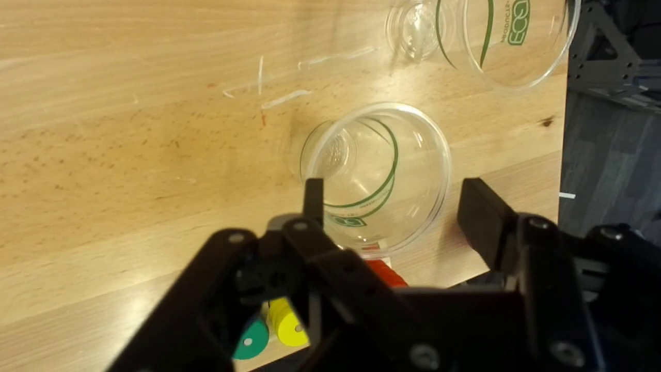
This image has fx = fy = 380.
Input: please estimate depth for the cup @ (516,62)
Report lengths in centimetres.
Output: Close to 37 cm.
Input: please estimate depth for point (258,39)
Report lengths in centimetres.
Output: Close to 29 cm.
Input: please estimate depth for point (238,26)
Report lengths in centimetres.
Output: Close to 28 cm.
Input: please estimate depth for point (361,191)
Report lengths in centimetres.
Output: Close to 33 cm.
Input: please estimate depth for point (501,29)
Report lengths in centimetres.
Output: Close to 36 cm.
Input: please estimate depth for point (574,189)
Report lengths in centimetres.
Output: Close to 175 cm.
